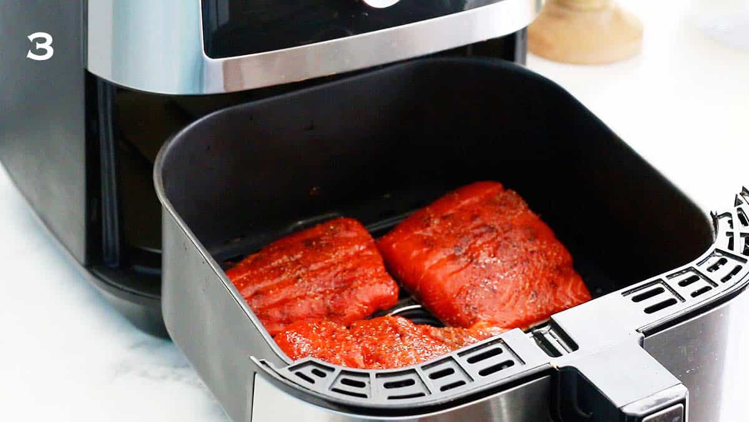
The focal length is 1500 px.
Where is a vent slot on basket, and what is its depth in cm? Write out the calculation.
Location: (488, 358)
Endpoints: (463, 361), (516, 356)
Apparent size = sqrt((516 - 463)^2 + (361 - 356)^2) = 53 px
Actual size ≈ 2.0 cm
Depth = focal length * actual size / apparent size = 1500 * 2.0 / 53 = 56.6 cm
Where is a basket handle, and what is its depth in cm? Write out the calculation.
Location: (620, 387)
Endpoints: (558, 384), (688, 392)
Apparent size = sqrt((688 - 558)^2 + (392 - 384)^2) = 130 px
Actual size ≈ 4.8 cm
Depth = focal length * actual size / apparent size = 1500 * 4.8 / 130 = 55.4 cm
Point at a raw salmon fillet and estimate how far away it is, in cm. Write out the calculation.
Location: (483, 260)
Endpoints: (384, 236), (589, 294)
Apparent size = sqrt((589 - 384)^2 + (294 - 236)^2) = 213 px
Actual size ≈ 11.4 cm
Depth = focal length * actual size / apparent size = 1500 * 11.4 / 213 = 80.3 cm
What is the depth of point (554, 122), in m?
0.800
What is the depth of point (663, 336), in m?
0.593
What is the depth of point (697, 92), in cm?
101.8
